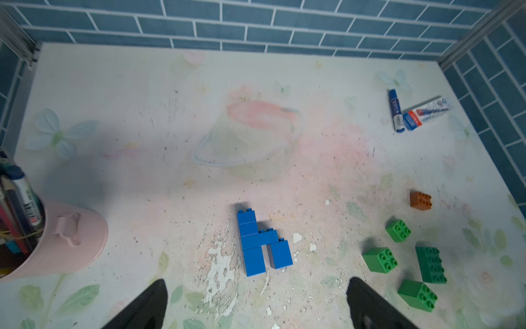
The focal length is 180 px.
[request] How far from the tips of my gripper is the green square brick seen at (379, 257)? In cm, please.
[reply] 33.4
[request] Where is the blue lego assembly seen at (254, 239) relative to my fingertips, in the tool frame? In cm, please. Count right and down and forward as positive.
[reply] -0.4, 14.2, 17.0
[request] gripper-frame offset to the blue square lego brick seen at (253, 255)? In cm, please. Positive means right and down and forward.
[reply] -0.7, 15.8, 15.3
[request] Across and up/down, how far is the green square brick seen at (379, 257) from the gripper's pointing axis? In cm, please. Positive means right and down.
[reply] 21.9, 18.4
